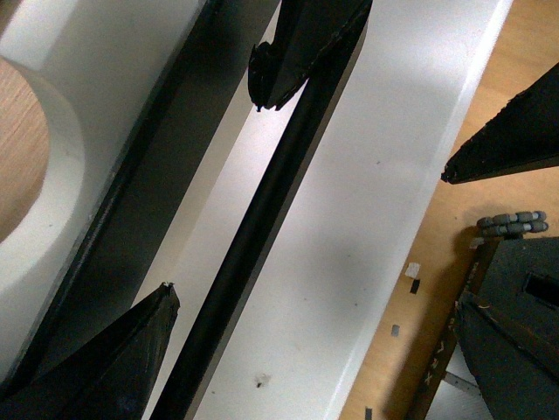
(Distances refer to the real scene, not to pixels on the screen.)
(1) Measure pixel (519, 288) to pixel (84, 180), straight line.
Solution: Roughly 0.862 metres
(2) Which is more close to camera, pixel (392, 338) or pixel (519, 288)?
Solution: Pixel (519, 288)
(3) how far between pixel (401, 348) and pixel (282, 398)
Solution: Roughly 0.736 metres
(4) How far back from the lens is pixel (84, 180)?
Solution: Roughly 0.076 metres
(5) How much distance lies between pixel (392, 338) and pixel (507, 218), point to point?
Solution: Roughly 0.390 metres
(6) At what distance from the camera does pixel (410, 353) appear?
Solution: Roughly 0.861 metres
